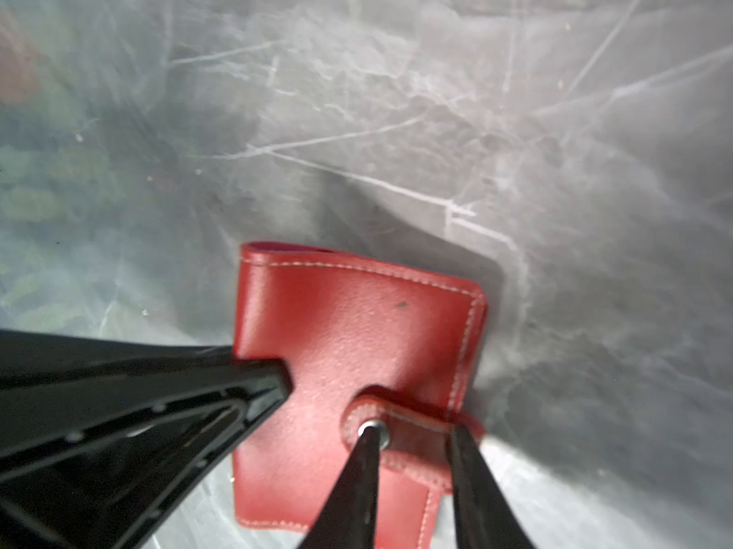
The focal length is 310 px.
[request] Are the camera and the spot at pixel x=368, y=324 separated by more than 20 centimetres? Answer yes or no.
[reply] no
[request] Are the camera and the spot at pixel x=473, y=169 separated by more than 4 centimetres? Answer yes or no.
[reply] yes
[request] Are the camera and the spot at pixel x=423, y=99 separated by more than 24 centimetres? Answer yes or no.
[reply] no
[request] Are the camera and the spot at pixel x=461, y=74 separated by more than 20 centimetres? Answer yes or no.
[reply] no
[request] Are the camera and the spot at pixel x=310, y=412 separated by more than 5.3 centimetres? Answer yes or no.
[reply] yes
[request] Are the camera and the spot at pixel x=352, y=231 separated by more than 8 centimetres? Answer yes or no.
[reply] yes
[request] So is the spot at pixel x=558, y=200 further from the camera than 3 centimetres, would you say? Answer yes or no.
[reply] yes
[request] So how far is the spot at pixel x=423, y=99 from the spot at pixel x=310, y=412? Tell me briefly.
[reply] ~10.5 centimetres
